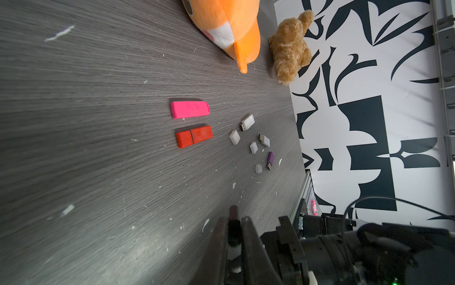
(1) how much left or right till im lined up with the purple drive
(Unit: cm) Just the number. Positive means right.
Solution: +9.8
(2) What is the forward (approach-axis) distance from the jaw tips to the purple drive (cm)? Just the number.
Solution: 27.5
